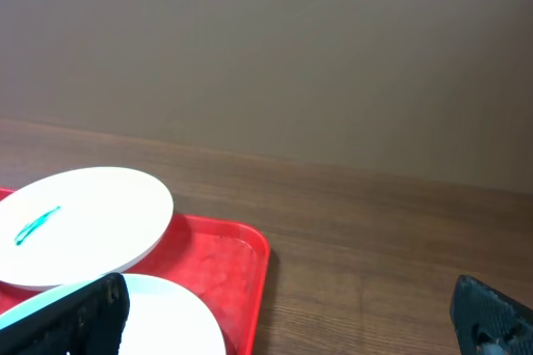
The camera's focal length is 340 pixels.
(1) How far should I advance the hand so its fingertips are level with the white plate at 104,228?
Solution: Roughly 244 mm ahead of the tips.
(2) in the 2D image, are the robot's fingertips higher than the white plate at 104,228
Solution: No.
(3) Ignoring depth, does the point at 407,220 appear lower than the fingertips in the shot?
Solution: No.
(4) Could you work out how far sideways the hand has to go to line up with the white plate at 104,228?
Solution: Something like 213 mm left.
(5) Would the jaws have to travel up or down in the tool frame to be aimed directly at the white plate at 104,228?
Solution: Shift down.
